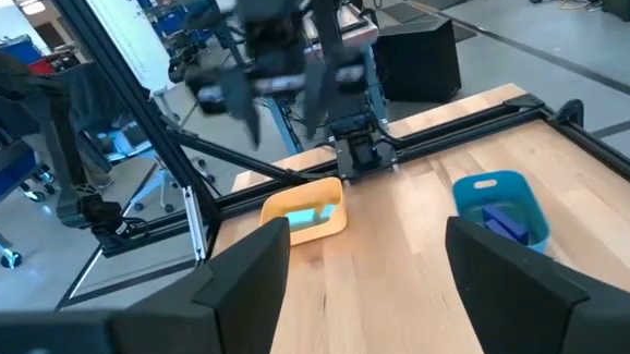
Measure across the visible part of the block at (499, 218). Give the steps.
True size: about 7.3 cm
Opposite edges: (482, 208), (527, 236)
Size in pixels = sqrt((527 - 482)^2 + (236 - 208)^2) = 53 px
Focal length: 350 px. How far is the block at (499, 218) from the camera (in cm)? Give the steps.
Distance from the camera = focal length * true size / size in pixels = 350 * 7.3 / 53 = 48.2 cm
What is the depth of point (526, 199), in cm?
50.3
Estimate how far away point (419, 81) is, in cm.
260.6
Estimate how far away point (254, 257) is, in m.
0.073
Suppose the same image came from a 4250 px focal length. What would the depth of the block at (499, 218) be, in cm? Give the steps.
Distance from the camera = focal length * true size / size in pixels = 4250 * 7.3 / 53 = 585.4 cm
